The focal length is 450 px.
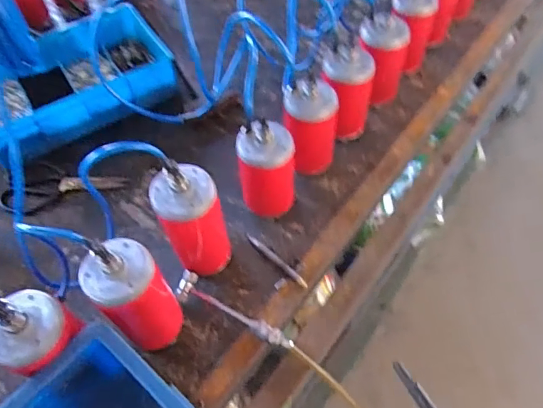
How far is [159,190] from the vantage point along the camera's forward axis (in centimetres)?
51.8

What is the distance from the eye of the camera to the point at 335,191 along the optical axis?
2.332 ft

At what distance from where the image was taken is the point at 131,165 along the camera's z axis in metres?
0.702

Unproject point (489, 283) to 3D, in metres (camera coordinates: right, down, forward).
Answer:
(0.667, 0.244, 1.365)

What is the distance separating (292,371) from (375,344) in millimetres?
799

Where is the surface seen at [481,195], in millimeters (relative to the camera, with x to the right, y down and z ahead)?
(735, -31, 1560)

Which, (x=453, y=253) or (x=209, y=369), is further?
(x=453, y=253)

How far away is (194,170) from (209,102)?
0.569ft

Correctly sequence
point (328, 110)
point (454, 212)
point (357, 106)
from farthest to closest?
1. point (454, 212)
2. point (357, 106)
3. point (328, 110)

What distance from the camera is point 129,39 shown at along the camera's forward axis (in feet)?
2.780

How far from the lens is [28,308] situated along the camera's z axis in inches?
17.31

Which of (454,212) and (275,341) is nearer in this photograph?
(275,341)

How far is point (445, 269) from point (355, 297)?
2.827ft

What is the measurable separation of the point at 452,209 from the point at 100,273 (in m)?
1.365

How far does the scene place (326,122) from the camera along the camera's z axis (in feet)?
2.216

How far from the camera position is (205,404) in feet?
1.795

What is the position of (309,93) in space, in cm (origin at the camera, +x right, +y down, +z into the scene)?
(5.3, -15.4, 62.0)

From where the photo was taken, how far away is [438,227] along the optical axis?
4.742ft

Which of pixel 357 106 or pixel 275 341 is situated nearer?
pixel 275 341

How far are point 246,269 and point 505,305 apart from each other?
41.34 inches

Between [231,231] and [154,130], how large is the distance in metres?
0.256

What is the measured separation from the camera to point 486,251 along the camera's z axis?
1.391 m

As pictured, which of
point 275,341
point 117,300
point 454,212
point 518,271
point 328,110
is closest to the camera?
point 117,300
